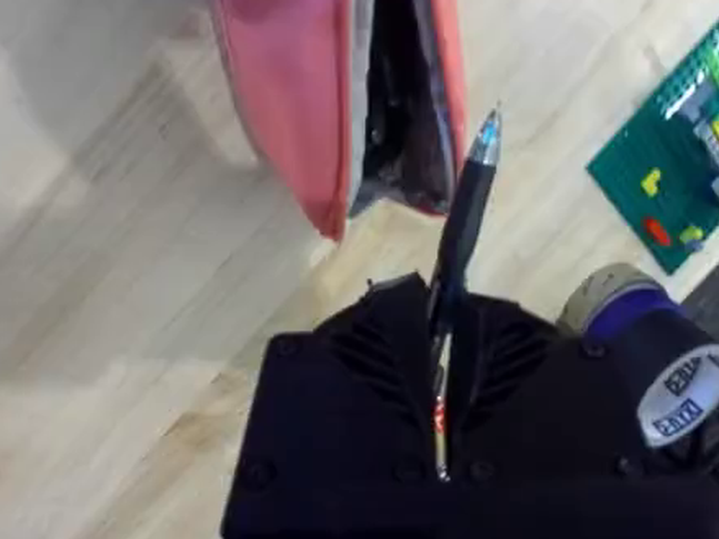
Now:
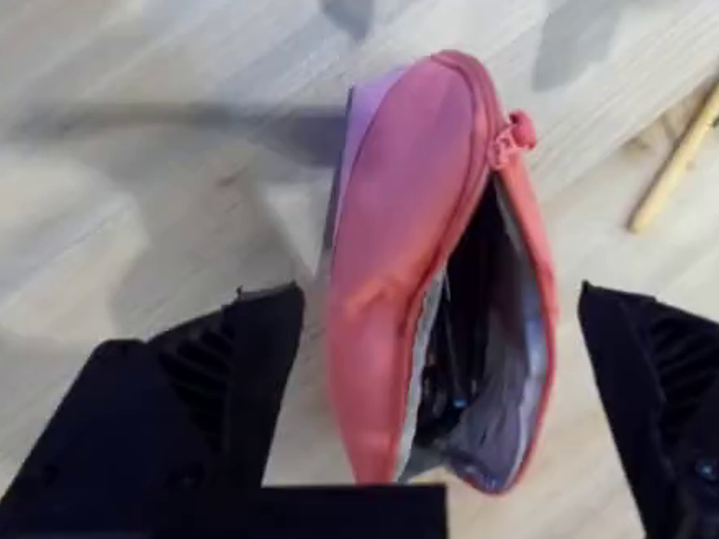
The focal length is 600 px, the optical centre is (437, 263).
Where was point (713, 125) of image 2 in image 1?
out of view
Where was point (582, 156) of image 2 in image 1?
out of view
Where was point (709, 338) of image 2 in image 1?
on the gripper
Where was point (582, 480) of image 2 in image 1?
[542, 202]
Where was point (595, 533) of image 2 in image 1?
[560, 253]
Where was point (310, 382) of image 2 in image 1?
[225, 131]
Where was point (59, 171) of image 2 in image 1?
out of view
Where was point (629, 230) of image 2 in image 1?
out of view
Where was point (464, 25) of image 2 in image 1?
out of view
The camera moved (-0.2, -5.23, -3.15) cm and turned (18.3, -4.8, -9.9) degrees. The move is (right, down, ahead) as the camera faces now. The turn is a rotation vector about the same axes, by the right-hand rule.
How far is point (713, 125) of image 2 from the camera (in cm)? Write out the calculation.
Match in image 1: out of view, so can't triangulate
Depth by eye ≈ 38.0 cm
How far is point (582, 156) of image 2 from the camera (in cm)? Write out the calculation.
Match in image 1: out of view, so can't triangulate
Depth by eye ≈ 36.6 cm
